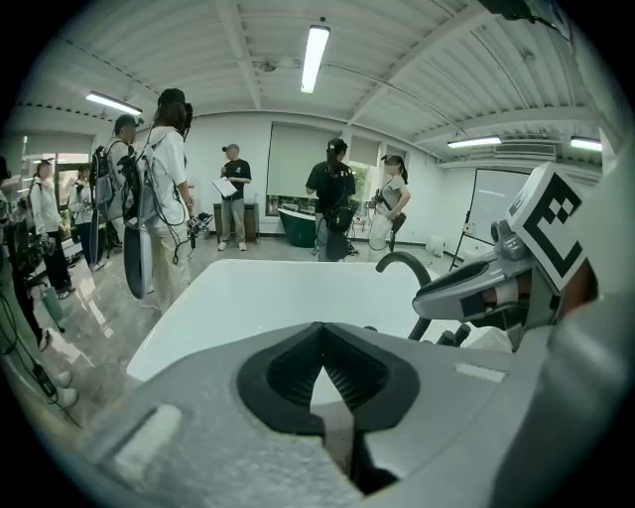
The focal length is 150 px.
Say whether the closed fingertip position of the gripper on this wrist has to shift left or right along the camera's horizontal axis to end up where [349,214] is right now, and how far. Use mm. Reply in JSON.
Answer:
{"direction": "right", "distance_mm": 294}

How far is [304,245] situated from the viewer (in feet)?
9.099

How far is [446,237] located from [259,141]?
17.150ft

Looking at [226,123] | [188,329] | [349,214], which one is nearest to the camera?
[188,329]

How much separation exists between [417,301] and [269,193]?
329.1 centimetres

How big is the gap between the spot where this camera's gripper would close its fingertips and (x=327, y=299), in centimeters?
75.6

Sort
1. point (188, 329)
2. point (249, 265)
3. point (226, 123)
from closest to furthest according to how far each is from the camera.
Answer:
point (188, 329) < point (249, 265) < point (226, 123)

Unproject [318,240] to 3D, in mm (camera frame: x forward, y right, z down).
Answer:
(1513, 4, -112)

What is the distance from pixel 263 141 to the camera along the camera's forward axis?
2496mm

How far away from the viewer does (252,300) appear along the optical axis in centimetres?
75.8

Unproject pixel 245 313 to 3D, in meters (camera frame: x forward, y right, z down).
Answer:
(0.720, -0.387, 0.327)

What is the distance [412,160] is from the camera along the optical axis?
10.276 ft

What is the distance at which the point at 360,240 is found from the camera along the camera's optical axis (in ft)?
11.851

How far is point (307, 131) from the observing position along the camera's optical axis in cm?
264.8

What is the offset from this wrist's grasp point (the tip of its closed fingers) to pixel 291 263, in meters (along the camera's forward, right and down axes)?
(0.726, -0.162, 0.013)

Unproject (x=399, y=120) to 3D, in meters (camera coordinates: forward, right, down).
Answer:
(2.280, 1.664, -2.708)

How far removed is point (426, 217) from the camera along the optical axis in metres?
3.676

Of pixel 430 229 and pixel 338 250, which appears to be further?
pixel 430 229

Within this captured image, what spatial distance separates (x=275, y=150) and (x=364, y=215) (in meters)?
2.482

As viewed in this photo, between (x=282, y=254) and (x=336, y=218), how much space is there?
130.2 cm

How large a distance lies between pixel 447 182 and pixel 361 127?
2.915 m

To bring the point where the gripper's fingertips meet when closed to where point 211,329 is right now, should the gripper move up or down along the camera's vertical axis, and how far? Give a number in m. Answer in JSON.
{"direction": "down", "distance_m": 0.227}

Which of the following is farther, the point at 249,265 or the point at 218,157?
the point at 218,157

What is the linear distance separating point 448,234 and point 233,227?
17.103 ft

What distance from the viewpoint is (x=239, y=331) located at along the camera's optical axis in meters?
0.620

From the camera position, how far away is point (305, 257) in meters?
2.372

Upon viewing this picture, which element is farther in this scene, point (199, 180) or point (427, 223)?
point (427, 223)
